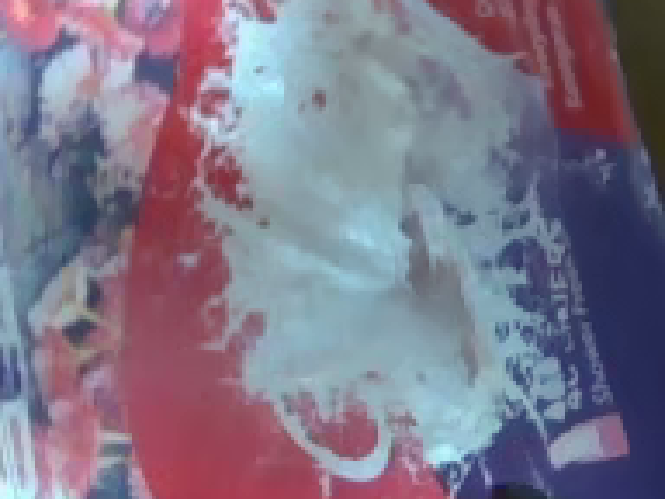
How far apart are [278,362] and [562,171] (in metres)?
0.057

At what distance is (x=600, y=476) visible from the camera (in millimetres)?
191

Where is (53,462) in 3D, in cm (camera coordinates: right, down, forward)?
(-4.1, 3.2, 16.4)

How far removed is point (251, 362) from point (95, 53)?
0.054 meters

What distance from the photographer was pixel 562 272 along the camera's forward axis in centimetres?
19.1

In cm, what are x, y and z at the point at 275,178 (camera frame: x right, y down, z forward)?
(-0.9, -1.1, 17.8)

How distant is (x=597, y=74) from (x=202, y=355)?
0.083 m

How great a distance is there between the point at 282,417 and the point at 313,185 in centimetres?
3.6

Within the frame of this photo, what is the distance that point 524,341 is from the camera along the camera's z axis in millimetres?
186

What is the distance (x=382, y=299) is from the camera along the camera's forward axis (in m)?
0.180

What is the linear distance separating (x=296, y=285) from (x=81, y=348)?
3.4 centimetres

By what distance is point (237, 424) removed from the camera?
0.171 meters

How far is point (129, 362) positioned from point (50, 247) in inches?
0.83

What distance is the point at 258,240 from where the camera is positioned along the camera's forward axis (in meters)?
0.176

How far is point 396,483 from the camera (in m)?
0.176

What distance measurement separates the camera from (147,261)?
17.1 centimetres

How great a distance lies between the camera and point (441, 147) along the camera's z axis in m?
0.187

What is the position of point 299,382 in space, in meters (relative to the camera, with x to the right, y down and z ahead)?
(-0.006, 0.020, 0.174)

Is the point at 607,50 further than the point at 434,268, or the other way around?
the point at 607,50
